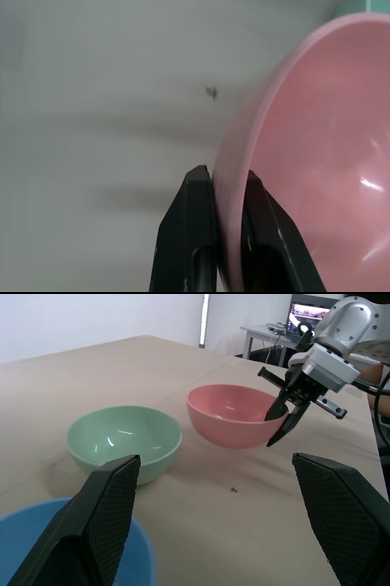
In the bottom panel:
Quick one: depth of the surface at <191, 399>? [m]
0.364
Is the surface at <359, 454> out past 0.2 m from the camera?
yep
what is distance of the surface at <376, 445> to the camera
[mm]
416
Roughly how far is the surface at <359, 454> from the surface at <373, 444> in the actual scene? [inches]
2.4
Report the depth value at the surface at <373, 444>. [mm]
419
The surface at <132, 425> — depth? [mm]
354
